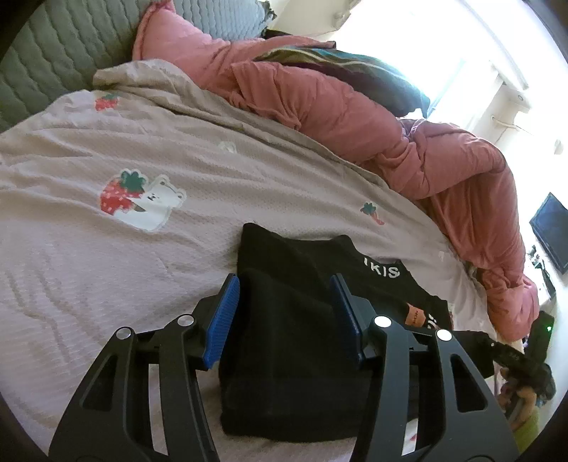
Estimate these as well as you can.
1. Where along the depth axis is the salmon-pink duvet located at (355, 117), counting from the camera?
44.2 cm
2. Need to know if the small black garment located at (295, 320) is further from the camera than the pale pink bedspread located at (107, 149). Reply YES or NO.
NO
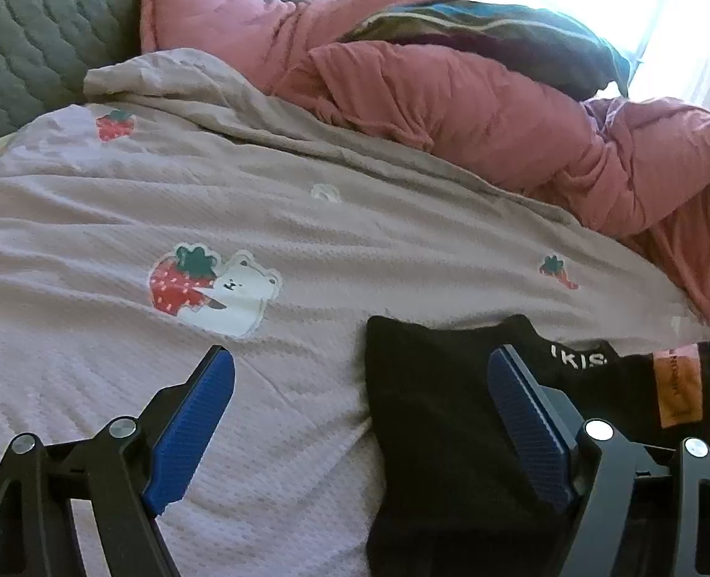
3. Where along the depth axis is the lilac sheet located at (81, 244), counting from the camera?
22.9 cm
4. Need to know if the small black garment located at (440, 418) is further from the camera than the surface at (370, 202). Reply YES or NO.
NO
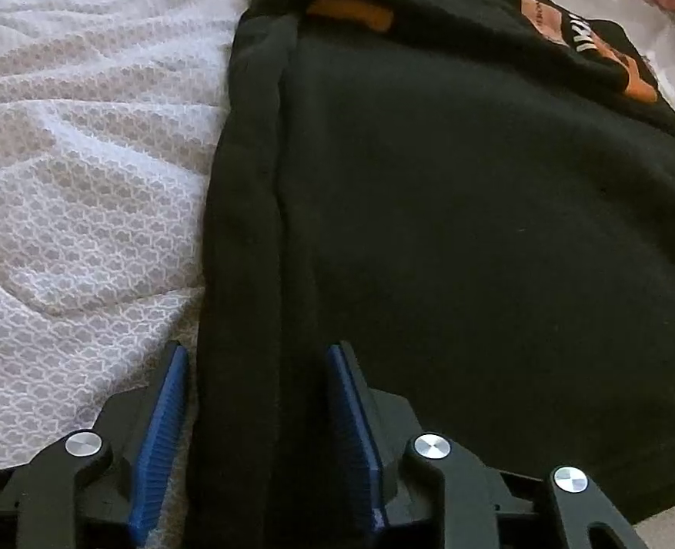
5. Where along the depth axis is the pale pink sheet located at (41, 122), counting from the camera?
12.1 cm
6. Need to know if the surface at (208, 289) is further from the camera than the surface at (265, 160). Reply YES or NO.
NO
